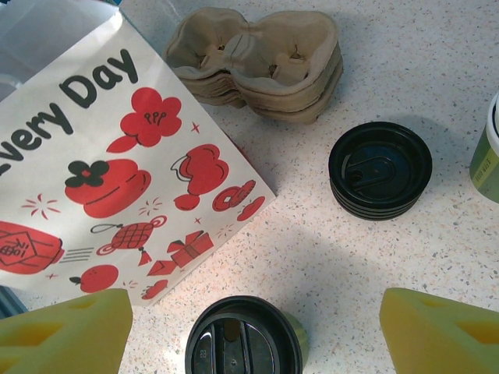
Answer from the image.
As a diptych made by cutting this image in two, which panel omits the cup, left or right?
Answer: Left.
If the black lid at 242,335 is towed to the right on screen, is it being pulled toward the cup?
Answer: Yes.
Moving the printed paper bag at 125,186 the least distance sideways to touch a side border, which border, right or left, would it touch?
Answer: Left.
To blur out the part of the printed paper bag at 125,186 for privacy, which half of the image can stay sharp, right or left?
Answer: Right.
